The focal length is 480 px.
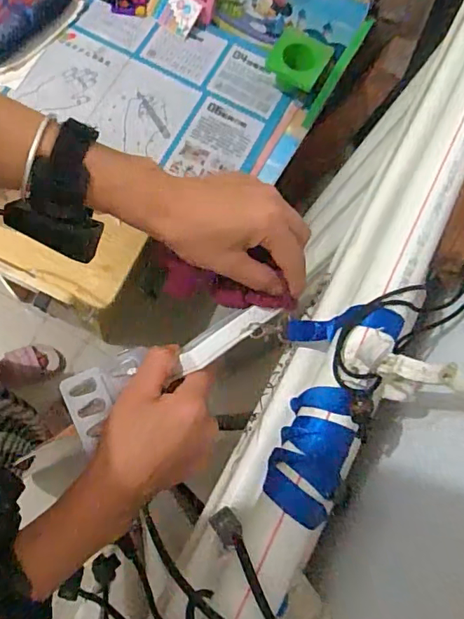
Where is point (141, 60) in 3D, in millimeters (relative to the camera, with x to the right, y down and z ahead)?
(-172, -447, 840)

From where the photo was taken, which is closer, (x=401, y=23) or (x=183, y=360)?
(x=183, y=360)

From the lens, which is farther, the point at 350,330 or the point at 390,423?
the point at 390,423

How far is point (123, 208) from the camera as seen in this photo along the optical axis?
1.016 ft

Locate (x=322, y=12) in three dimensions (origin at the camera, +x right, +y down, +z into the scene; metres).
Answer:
(0.133, -0.475, 0.806)

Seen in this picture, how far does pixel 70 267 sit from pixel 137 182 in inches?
24.46

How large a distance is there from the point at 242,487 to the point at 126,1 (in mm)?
890

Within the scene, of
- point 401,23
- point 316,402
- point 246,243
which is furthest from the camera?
point 401,23

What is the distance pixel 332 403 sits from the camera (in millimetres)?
282

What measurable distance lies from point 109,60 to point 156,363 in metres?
0.726

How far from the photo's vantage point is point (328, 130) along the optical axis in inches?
34.85

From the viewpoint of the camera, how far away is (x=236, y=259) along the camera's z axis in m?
0.344

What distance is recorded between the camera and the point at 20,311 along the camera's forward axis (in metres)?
1.215

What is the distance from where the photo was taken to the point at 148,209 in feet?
1.031

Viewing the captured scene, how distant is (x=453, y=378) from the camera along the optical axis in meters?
0.244

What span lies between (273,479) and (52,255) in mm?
736

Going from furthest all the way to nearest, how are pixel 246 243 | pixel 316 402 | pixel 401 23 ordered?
pixel 401 23
pixel 246 243
pixel 316 402

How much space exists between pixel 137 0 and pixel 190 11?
101 mm

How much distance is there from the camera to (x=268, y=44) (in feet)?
2.919

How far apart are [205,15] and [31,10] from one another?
1.032 feet

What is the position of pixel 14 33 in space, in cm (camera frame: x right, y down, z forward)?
(-39.8, -49.8, 80.1)

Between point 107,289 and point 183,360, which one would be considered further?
point 107,289

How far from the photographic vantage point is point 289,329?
1.141ft
